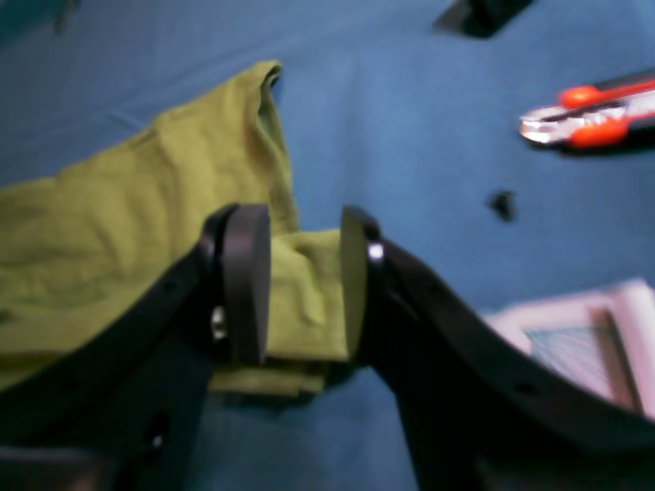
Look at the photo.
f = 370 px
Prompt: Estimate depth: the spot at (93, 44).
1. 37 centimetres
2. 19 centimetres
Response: 1

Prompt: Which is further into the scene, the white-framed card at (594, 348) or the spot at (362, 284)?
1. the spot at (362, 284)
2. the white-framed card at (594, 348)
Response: 2

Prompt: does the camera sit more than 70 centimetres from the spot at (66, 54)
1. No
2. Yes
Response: 1

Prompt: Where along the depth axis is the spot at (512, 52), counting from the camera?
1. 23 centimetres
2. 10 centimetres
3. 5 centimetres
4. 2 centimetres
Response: 1

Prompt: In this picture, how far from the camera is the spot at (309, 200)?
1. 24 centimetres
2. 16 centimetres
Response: 1

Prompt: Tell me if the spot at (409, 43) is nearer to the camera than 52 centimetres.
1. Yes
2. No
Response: 1

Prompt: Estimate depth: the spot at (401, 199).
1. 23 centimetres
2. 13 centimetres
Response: 1

